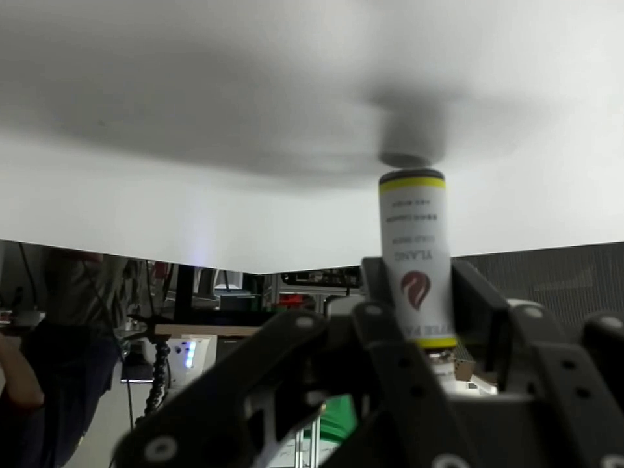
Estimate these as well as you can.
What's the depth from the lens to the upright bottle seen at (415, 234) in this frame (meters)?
0.155 meters
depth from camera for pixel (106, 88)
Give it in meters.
0.128 meters
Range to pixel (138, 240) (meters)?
0.340 meters
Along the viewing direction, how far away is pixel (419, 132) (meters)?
0.148 meters
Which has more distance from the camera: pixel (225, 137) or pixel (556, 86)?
pixel (225, 137)
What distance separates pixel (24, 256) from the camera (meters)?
1.729 meters
